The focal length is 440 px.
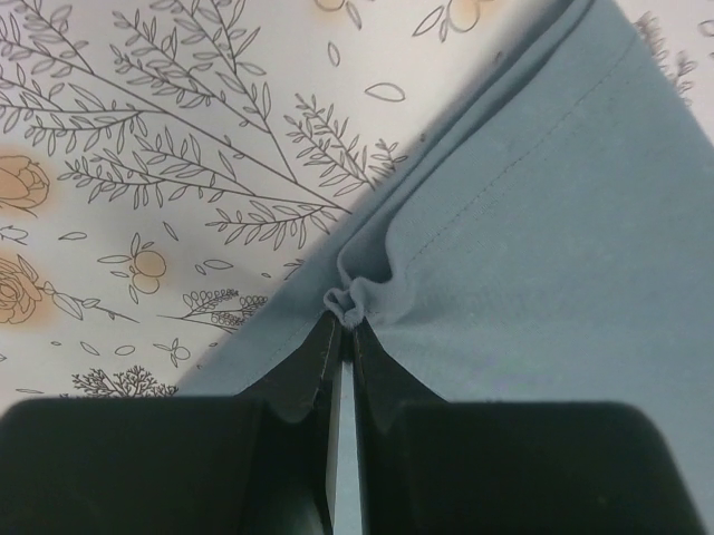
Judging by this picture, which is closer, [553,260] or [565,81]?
[565,81]

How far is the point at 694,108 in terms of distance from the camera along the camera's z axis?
13.6 cm

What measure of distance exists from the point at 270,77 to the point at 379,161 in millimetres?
40

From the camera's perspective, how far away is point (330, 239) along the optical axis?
0.477ft

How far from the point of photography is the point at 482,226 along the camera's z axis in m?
0.14

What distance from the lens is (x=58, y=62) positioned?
116 mm

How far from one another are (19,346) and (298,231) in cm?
10.9

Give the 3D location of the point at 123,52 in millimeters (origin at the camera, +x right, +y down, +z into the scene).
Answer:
(-61, -59, 117)

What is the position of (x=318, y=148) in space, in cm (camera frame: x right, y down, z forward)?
(-0.9, -3.7, 13.2)

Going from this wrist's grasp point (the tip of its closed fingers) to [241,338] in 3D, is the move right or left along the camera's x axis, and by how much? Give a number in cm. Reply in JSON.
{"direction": "left", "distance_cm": 3.8}

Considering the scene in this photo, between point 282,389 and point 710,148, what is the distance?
0.15 metres

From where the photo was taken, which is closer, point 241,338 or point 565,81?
point 565,81

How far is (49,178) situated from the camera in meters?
0.13

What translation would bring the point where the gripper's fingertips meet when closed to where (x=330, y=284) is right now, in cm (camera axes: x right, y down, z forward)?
(-0.5, -1.3, 0.3)

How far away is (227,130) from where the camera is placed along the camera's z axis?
128 mm

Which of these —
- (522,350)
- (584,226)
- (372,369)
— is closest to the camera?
(372,369)

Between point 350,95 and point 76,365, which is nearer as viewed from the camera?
point 350,95

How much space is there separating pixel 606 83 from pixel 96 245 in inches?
6.48

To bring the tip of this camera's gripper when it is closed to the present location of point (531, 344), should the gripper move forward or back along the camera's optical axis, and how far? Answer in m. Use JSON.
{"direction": "forward", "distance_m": 0.022}

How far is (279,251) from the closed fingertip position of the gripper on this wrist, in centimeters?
3.3

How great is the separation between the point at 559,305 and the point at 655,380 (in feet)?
0.23

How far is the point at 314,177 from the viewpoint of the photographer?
0.446 ft

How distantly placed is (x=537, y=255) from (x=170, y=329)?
132 millimetres

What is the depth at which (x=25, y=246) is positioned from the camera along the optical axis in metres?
0.14

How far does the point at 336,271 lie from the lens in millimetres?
151

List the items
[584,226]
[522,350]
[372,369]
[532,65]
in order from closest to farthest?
[372,369]
[532,65]
[584,226]
[522,350]

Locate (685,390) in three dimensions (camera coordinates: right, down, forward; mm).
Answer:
(149, 53, 191)
